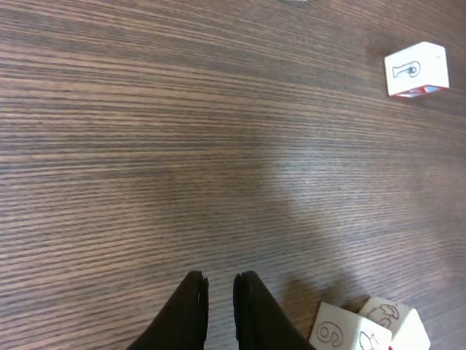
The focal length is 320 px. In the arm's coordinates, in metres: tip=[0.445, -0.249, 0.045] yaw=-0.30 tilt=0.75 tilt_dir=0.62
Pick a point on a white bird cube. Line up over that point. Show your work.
White bird cube: pixel (345, 331)
Where the gripper would land: (162, 261)
Gap right in the picture: about 0.095 m
Gap up in the picture: about -0.040 m
Picture right, in the arm's axes = (cos(yaw), sin(yaw)) = (cos(-0.30), sin(-0.30)) = (0.955, -0.296)
Picture up, in the arm's axes = (-sin(yaw), cos(yaw)) = (0.296, 0.955)
Move = gap right * picture right + gap up * picture up = 0.095 * (0.955, -0.296) + (-0.040) * (0.296, 0.955) = (0.079, -0.066) m
New position = tip + move = (0.445, -0.249) + (0.079, -0.066) = (0.524, -0.315) m
Distance to move = sqrt(0.079^2 + (-0.066)^2) = 0.103 m
Already lined up (within 0.02 m)? 0.103 >= 0.02, so no
